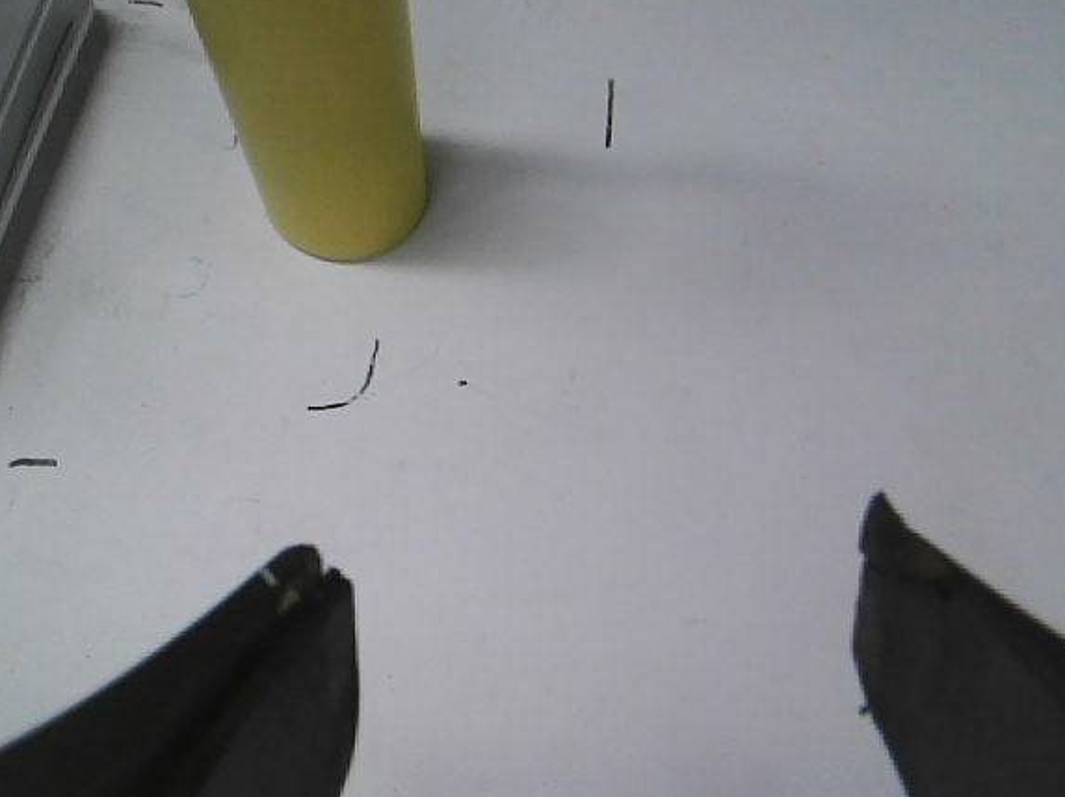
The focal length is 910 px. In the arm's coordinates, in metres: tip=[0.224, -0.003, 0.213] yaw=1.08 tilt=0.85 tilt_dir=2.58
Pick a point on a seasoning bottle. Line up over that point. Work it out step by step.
Seasoning bottle: pixel (322, 90)
Where the gripper would land: (557, 746)
Error right in the image ≈ -0.075 m
Error up in the image ≈ 0.174 m
Image right, in the arm's axes = (cos(yaw), sin(yaw)) = (cos(1.08), sin(1.08)) = (0.471, 0.882)
Image up, in the arm's axes = (-sin(yaw), cos(yaw)) = (-0.882, 0.471)
Move = error right · image right + error up · image up = -0.075 · (0.471, 0.882) + 0.174 · (-0.882, 0.471) = (-0.189, 0.016) m
Target = tip + move = (0.224, -0.003) + (-0.189, 0.016) = (0.035, 0.013) m
Length of the move = √((-0.189)² + 0.016²) = 0.190 m
Lined up already (within 0.02 m)? 0.190 ≥ 0.02, so no
